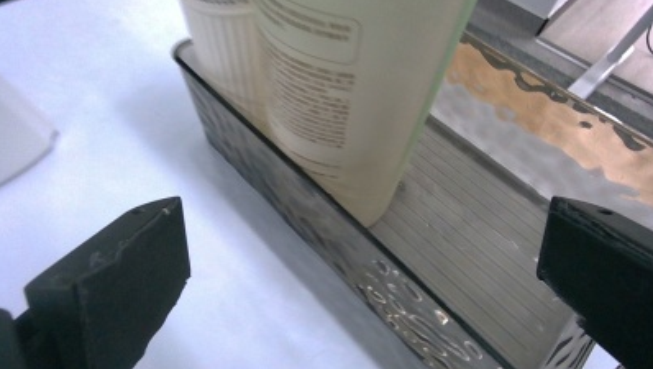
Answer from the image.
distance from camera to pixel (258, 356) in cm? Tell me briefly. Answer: Estimated at 18.9cm.
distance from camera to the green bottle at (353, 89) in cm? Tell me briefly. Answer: Estimated at 11.9cm.
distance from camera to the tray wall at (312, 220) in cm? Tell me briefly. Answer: Estimated at 18.7cm.
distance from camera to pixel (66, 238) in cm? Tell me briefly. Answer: Estimated at 22.0cm.
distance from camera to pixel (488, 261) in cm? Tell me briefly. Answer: Estimated at 22.4cm.
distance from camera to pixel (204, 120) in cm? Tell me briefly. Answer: Estimated at 23.9cm.
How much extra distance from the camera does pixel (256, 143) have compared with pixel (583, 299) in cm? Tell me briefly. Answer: About 10.8cm.
